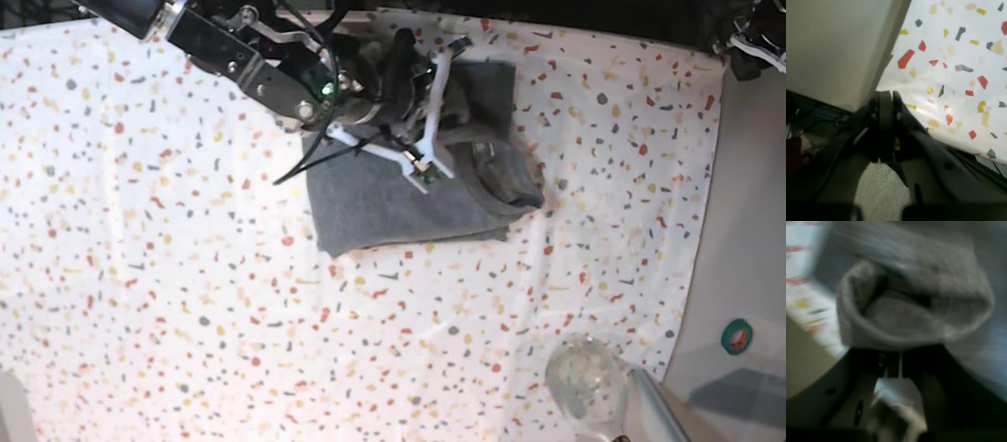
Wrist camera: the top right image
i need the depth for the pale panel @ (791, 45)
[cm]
around 14.7cm
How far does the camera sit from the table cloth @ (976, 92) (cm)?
around 18.0cm
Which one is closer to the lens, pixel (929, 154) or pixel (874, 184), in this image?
pixel (929, 154)
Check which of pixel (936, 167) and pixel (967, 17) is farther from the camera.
pixel (967, 17)
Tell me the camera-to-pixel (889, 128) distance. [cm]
around 9.5cm
